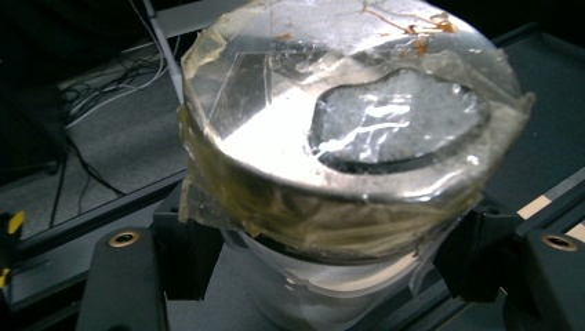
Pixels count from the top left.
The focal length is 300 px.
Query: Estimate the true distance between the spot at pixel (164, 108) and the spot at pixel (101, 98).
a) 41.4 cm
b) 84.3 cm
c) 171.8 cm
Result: a
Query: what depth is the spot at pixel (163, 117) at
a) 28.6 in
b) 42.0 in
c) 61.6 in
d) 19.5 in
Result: c
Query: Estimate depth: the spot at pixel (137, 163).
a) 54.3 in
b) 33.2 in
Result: a
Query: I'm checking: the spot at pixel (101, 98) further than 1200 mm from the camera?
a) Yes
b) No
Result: a
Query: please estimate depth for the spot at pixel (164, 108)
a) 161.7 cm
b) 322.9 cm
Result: a
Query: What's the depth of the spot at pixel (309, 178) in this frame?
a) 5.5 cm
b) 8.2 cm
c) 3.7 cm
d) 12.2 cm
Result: a
